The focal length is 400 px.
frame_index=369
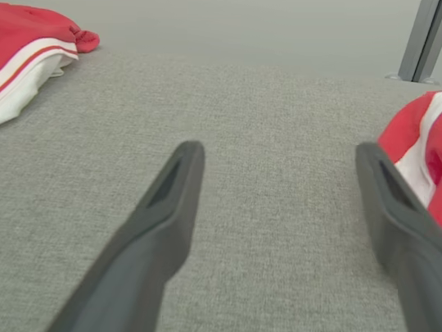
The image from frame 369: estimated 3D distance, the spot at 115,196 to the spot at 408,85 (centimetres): 31.3
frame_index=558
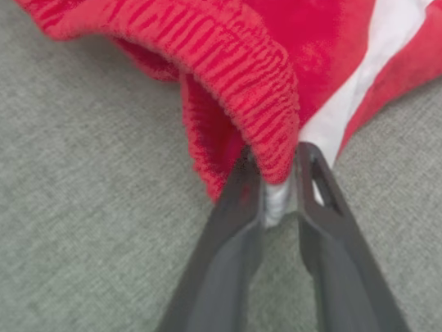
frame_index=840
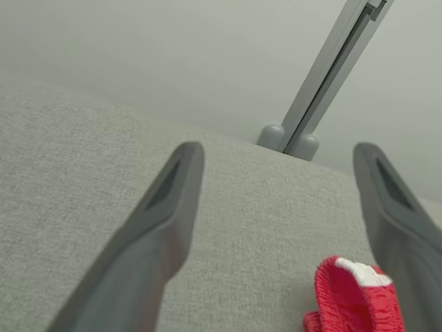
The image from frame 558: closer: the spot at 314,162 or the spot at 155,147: spot at 314,162
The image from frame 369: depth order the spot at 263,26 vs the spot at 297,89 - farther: spot at 263,26
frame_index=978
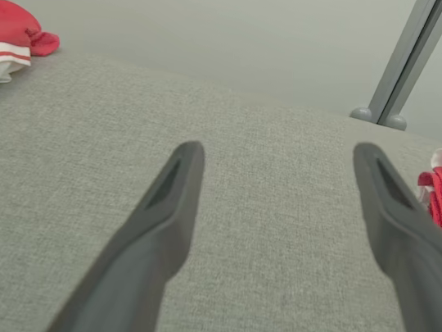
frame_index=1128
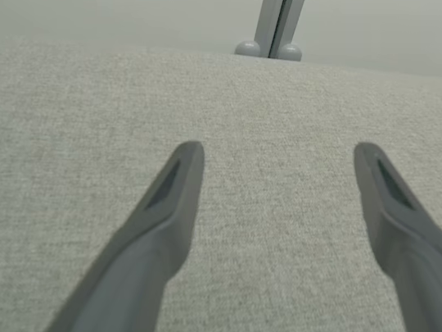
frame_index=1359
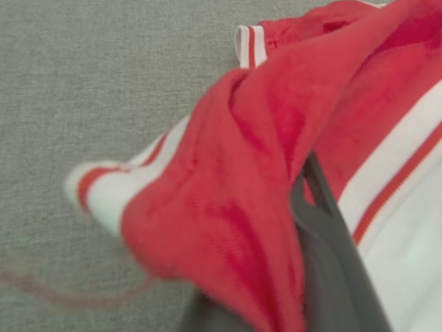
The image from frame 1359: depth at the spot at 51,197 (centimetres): 16.1
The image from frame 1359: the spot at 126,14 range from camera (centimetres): 23.0
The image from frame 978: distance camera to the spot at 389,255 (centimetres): 7.9
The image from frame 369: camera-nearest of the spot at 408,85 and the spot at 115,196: spot at 115,196
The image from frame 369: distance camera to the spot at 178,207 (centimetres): 8.3
